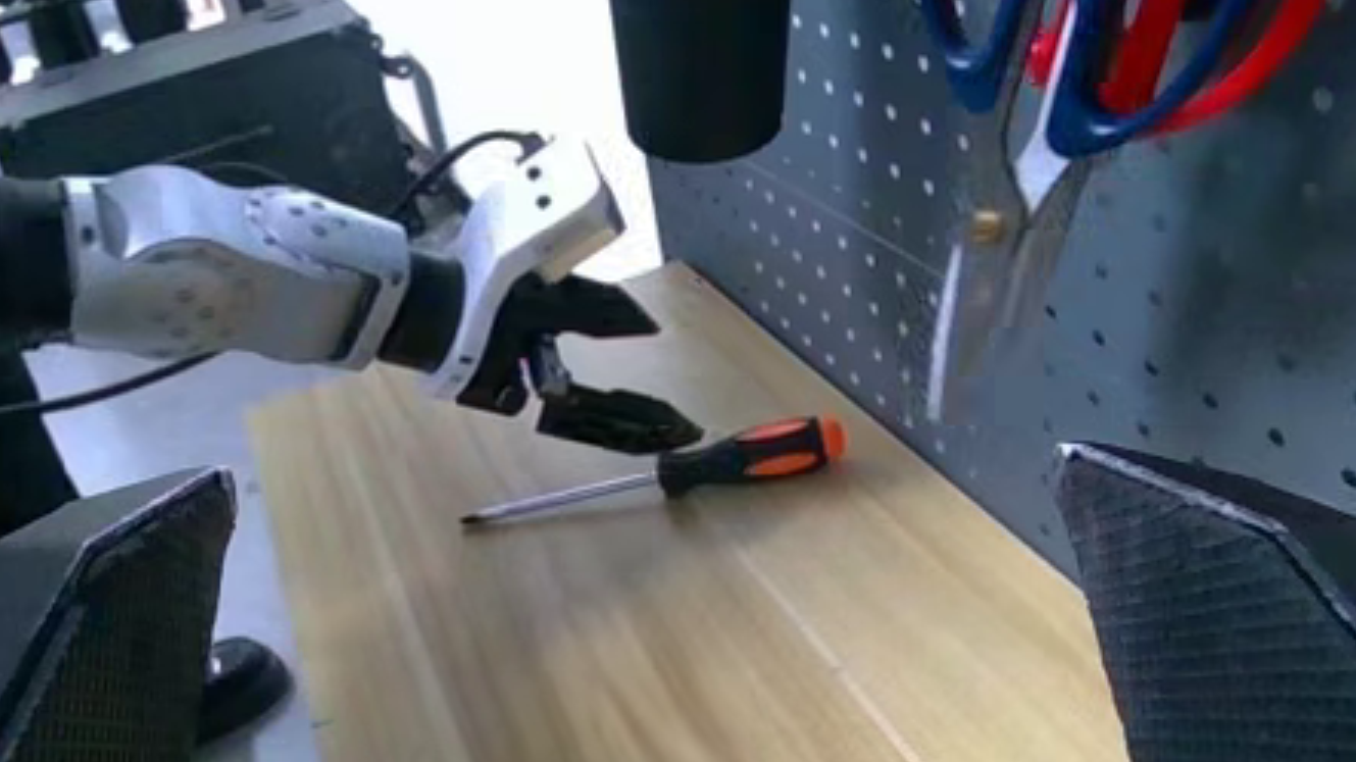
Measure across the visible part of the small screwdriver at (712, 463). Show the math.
Physical span ≈ 17.6 cm
Opposite edges: (476, 511), (842, 438)
Apparent span = √((842 − 476)² + (511 − 438)²) = 373 px
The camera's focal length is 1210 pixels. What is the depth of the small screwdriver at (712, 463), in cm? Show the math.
Distance = focal length × physical span ÷ apparent span = 1210 × 17.6 ÷ 373 = 57.1 cm
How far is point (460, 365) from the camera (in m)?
0.482
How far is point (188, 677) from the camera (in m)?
0.091
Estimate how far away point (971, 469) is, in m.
0.506
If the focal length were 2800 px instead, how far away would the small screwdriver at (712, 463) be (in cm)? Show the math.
Distance = focal length × physical span ÷ apparent span = 2800 × 17.6 ÷ 373 = 132.1 cm
